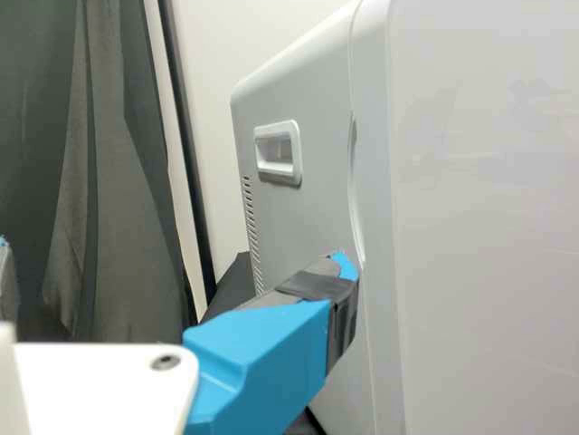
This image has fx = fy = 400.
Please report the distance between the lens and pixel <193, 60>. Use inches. Roughly 40.6 inches.
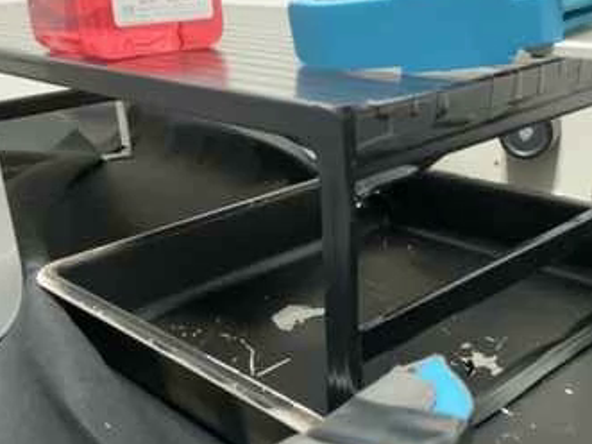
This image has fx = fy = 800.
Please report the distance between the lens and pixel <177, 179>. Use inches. Roughly 25.8 inches.
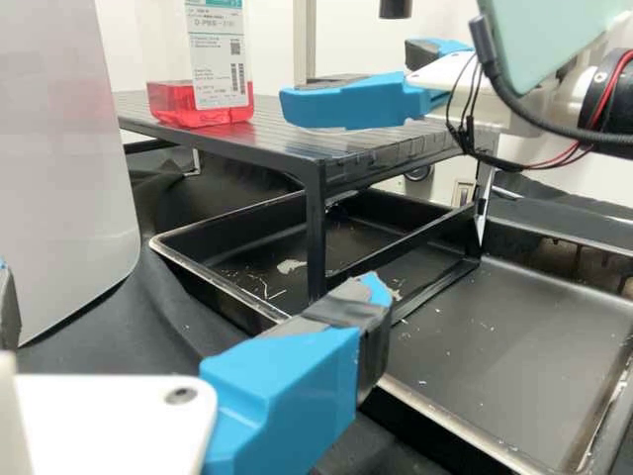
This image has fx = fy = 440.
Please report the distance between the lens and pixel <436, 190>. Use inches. Roughly 22.0 inches.
